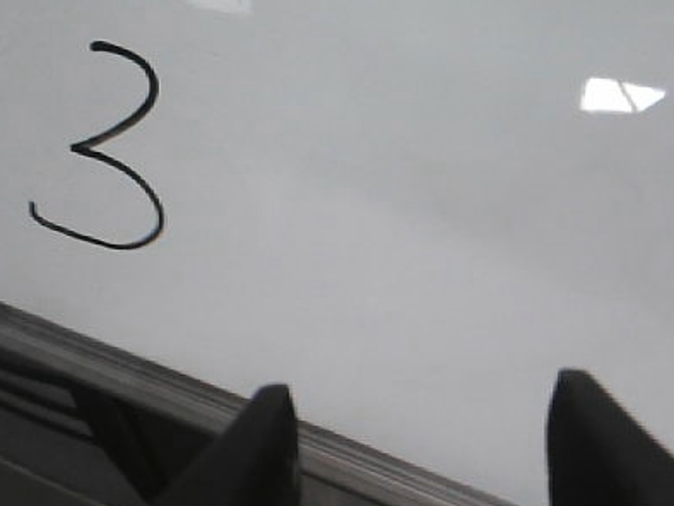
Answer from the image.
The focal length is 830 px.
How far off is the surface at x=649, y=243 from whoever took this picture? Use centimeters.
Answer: Roughly 27.2 centimeters.
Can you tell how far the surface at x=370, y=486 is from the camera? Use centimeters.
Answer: Depth: 33.8 centimeters.
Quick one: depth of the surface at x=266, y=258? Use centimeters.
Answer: 33.4 centimeters or so.
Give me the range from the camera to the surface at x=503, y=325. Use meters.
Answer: Roughly 0.301 meters from the viewpoint.
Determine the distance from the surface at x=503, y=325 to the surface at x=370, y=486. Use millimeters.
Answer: Best guess: 89 millimeters.
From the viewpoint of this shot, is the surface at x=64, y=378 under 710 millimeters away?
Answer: Yes
